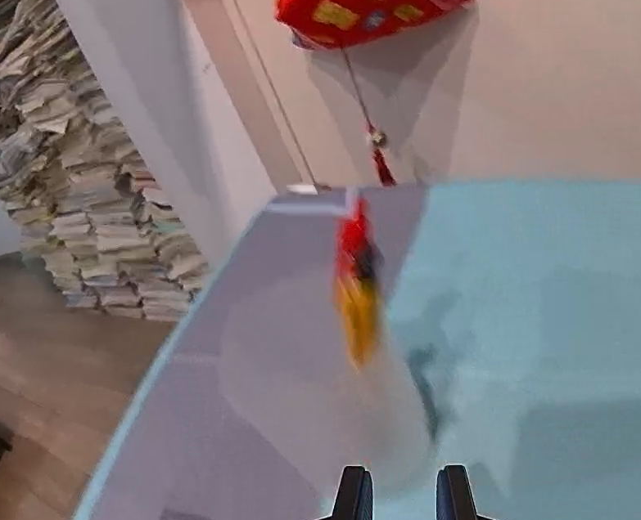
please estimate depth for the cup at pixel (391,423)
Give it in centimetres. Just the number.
21

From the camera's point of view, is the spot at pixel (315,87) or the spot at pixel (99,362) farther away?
spot at pixel (99,362)

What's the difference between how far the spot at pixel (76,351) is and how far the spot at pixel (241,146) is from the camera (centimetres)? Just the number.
78

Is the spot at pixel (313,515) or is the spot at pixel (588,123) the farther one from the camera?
spot at pixel (588,123)

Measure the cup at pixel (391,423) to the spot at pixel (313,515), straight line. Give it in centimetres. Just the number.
7

